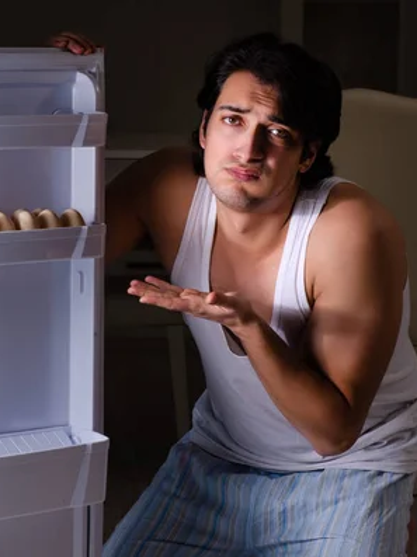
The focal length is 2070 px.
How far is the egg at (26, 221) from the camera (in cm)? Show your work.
Edges: (13, 219), (35, 219)
Real size ≈ 3.6 cm
Size in pixels = 35 − 13 = 22 px
Distance = focal length × real size ÷ size in pixels = 2070 × 3.6 ÷ 22 = 338.7 cm
